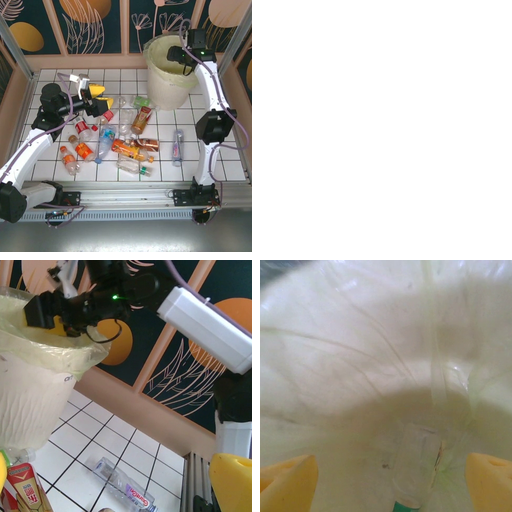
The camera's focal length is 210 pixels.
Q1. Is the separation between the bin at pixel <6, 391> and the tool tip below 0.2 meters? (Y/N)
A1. N

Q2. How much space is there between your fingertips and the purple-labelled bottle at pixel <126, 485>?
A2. 0.434 meters

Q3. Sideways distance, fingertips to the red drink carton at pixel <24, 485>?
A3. Left: 0.145 meters

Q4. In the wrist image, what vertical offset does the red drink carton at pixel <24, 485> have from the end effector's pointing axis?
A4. Down: 0.251 meters

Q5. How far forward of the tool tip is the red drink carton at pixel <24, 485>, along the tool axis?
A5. 0.183 meters

